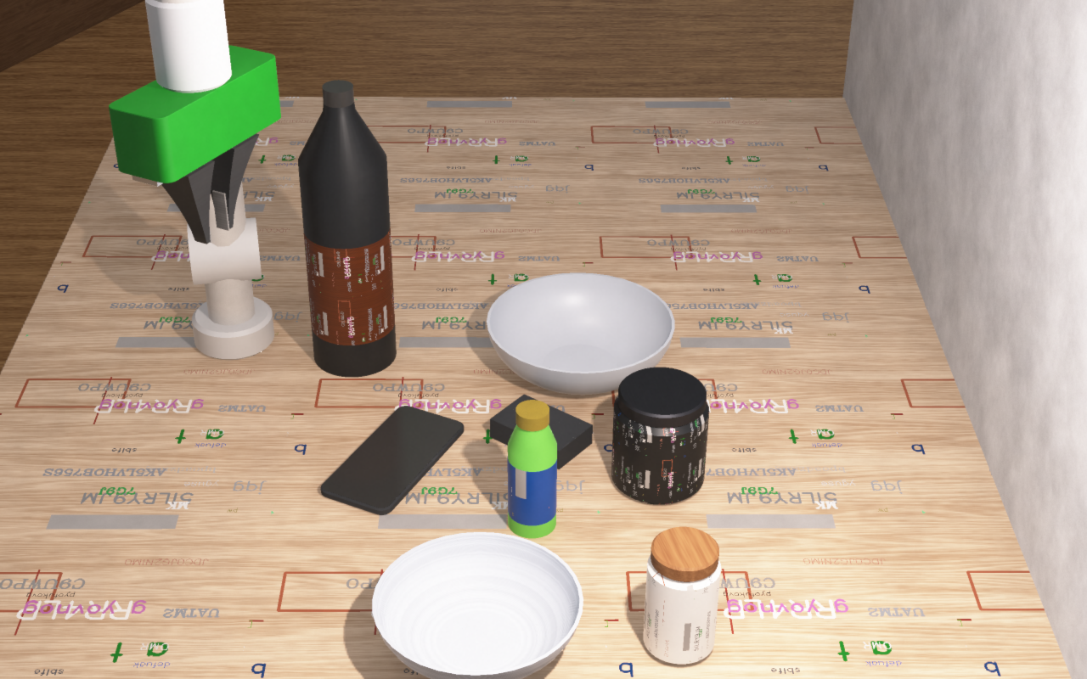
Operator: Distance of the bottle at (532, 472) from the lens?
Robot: 1.46 m
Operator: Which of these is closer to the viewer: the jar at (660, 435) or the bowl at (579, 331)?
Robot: the jar
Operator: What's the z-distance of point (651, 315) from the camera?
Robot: 1.75 m
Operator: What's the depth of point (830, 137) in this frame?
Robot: 2.21 m
